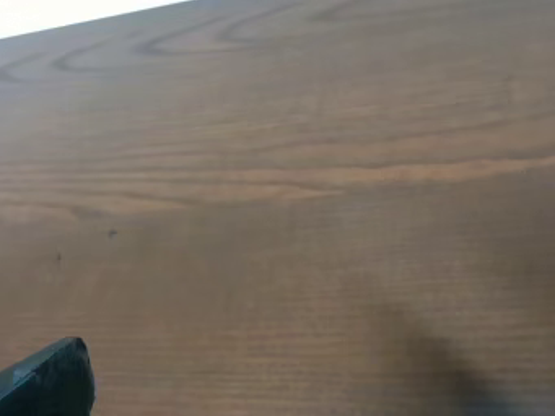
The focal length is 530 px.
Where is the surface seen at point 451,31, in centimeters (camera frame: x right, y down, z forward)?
(14.4, -14.6, 41.7)

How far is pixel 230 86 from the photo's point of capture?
46.1 centimetres

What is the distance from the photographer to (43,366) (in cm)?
8.8

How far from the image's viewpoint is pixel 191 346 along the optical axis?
286mm

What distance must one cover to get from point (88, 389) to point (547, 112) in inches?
12.24

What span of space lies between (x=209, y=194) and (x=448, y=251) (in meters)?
0.170

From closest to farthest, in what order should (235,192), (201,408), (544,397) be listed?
1. (544,397)
2. (201,408)
3. (235,192)

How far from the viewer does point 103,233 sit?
37.7 centimetres

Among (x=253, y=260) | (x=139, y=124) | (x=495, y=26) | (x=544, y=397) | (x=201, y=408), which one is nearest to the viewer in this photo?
(x=544, y=397)

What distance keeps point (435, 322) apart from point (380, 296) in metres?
0.032

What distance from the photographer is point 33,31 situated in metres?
0.720

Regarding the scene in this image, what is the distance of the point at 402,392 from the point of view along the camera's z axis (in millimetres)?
230

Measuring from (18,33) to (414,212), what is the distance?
2.113ft

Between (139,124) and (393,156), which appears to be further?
(139,124)

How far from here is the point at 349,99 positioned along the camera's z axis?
15.49 inches

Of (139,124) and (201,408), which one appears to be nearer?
(201,408)

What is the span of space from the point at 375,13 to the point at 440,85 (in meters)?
0.141

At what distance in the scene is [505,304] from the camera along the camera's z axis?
240 mm

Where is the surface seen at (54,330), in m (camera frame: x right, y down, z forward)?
(-0.127, 0.071, 0.327)

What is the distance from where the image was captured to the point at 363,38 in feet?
1.480

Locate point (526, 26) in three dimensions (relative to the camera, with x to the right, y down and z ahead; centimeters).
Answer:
(19.6, -14.3, 38.7)

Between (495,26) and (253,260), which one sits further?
(495,26)

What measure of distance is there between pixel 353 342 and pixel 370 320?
0.013 m
